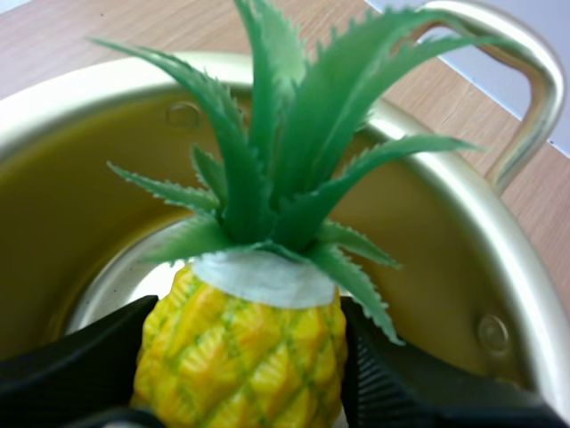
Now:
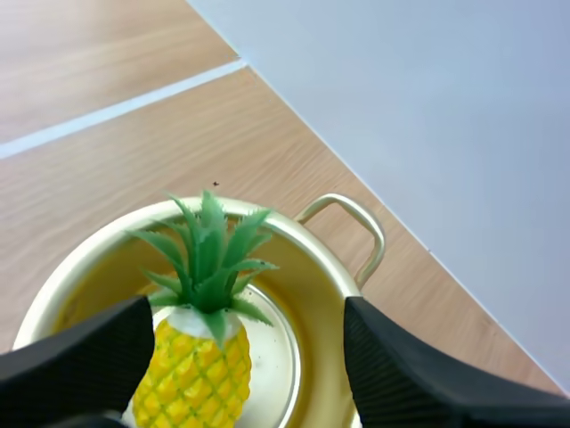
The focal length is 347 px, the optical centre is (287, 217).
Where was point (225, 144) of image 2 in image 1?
[219, 18]
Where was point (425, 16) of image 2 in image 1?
out of view
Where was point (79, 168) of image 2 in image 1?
out of view
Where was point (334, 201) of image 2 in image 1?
[435, 20]
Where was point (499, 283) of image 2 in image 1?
out of view
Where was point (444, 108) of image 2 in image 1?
out of view
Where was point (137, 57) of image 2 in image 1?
out of view
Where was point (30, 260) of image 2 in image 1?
out of view
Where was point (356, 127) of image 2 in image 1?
out of view
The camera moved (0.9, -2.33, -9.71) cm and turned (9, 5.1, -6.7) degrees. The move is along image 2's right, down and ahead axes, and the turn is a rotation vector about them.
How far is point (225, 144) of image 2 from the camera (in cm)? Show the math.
In image 1: (219, 18)
Lens distortion: small
Corrected for the turn = (219, 18) rotated by (-9, -5.1, 6.7) degrees = (212, 74)
Shift in y = 74 - 144 = -70 px
Pixels from centre = 74 - 217 = -143 px
Depth = (focal length * move down - pixels from centre * move ahead) / shift = (347 * (-2.33) - (-143) * (-9.71)) / (-70) = (-808.51 - 1388.53) / (-70) = -2197.04 / (-70) = 31.4 cm
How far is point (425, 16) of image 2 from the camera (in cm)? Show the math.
In image 1: out of view, so can't triangulate
Estimated depth ≈ 20.8 cm
